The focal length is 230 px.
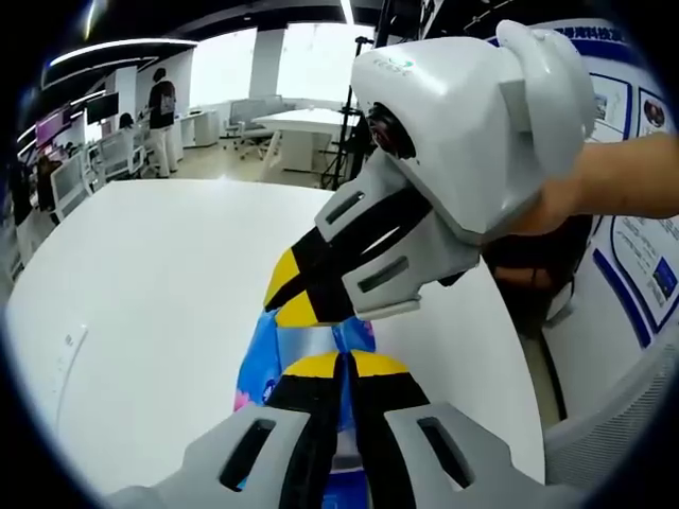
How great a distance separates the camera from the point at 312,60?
10.166 ft

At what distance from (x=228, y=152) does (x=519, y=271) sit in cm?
410.1

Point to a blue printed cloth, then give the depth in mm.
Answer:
[261, 360], 120 mm

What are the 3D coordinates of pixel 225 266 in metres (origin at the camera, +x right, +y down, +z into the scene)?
(-0.156, 0.019, 0.256)

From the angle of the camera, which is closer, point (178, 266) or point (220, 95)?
point (178, 266)

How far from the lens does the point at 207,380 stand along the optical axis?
0.480ft

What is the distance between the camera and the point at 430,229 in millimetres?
90

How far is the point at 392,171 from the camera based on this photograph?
0.353 feet

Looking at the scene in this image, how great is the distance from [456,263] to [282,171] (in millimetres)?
2925

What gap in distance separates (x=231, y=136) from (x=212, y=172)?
1.683 m

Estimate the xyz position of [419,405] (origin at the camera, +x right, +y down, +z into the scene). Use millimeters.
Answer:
(24, 51, 59)

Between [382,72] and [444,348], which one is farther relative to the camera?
[444,348]

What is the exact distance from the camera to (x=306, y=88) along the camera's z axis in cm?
345.3

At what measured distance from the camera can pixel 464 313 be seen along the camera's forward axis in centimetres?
25.0

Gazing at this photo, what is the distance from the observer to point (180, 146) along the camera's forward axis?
2.598 m

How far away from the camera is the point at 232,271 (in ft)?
0.826

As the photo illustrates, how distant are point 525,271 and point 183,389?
0.882m

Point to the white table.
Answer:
(137,297)

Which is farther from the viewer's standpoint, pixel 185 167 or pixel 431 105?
pixel 185 167

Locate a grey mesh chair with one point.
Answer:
(626, 424)
